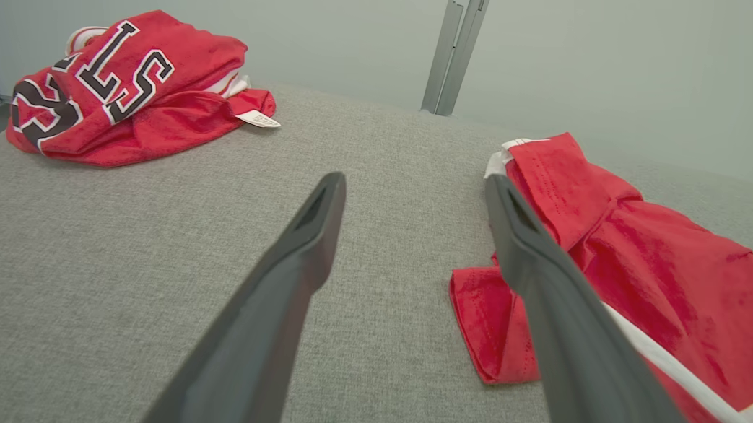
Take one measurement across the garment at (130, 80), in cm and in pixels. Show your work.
True span ≈ 11.0 cm
Opposite edges: (116, 23), (150, 159)
Span in pixels = √((150 − 116)² + (159 − 23)²) = 140 px
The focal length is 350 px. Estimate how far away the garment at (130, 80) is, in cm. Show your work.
Depth = focal length × true span / span in pixels = 350 × 11.0 / 140 = 27.5 cm
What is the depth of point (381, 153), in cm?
34.2
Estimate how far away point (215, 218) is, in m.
0.237
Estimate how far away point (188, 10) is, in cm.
67.5
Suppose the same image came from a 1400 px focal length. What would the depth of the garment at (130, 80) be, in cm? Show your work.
Depth = focal length × true span / span in pixels = 1400 × 11.0 / 140 = 110.0 cm
